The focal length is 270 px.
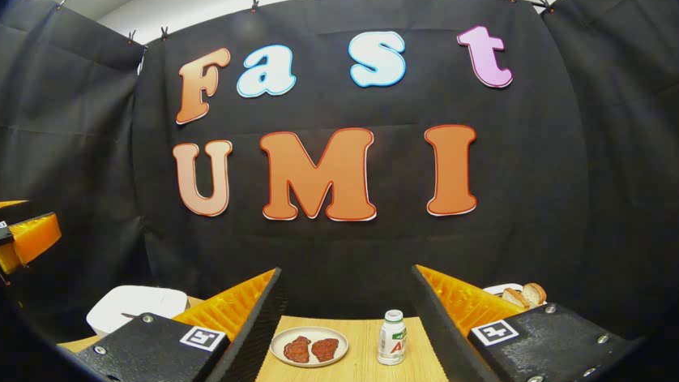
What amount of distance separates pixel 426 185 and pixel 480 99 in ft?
1.223

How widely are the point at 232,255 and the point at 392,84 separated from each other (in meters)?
0.845

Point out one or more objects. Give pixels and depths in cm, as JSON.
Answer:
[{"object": "round plate", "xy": [309, 348], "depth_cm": 57.5}, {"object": "small white bottle", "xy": [391, 338], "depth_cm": 44.8}]

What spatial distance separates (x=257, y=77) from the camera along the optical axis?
2.613 ft

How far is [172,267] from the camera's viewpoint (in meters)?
0.866

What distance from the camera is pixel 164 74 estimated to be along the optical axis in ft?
2.699

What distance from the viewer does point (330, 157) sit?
30.33 inches

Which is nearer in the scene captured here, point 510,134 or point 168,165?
point 510,134

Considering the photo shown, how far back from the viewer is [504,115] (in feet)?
2.260

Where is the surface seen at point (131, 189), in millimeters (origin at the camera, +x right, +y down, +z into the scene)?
(-880, 34, 842)

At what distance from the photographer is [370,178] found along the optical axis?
2.492 feet

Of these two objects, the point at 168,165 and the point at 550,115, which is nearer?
the point at 550,115

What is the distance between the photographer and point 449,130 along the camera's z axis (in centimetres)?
71.8

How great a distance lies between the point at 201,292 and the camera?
2.827 ft

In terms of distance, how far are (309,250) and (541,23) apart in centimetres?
141.2

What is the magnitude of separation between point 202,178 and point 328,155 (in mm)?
461

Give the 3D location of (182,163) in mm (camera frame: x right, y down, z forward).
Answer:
(-577, -94, 824)
